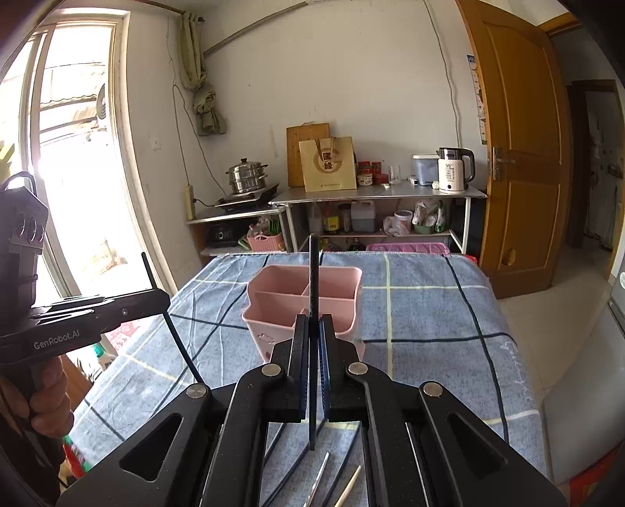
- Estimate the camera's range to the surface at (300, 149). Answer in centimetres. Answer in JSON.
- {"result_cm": 130.0}
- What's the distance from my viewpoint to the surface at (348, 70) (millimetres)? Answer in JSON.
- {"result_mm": 1216}
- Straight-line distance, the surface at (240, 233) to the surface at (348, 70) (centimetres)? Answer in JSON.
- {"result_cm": 136.2}
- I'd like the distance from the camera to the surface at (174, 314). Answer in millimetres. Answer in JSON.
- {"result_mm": 503}
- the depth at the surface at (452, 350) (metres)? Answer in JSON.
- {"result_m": 0.309}
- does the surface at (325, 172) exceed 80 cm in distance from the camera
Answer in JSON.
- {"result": true}
